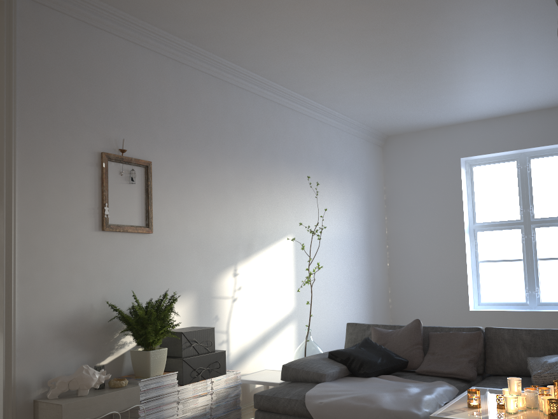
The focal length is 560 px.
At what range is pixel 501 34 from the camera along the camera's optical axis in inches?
160

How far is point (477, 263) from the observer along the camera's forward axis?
6.47 metres

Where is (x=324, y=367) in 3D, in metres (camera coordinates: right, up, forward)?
(0.30, -1.05, 3.72)

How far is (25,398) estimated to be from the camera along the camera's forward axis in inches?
110

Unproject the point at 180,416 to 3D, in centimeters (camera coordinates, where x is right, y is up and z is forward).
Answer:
(-59, -125, 334)

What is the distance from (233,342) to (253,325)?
11.4 inches

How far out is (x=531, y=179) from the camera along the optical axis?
20.4 ft

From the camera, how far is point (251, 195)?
459cm

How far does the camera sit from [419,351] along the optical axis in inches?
159

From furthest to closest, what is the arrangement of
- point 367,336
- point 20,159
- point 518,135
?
point 518,135, point 367,336, point 20,159

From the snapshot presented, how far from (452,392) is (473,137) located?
147 inches

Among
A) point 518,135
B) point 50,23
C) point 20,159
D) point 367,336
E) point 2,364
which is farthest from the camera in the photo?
point 518,135

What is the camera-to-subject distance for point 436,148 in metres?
6.61

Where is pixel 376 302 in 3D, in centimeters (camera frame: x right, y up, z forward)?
(111, -107, 644)

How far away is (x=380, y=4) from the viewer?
3533 millimetres

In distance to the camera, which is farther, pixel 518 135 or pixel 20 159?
pixel 518 135

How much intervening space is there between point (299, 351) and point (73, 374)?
6.79 ft

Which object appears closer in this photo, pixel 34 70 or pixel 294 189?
pixel 34 70

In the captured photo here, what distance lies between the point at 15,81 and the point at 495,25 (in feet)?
9.98

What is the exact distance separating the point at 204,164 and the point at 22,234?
1550 mm

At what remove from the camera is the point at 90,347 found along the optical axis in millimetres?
3150

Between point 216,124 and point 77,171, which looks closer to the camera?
point 77,171

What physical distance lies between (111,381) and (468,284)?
14.7ft
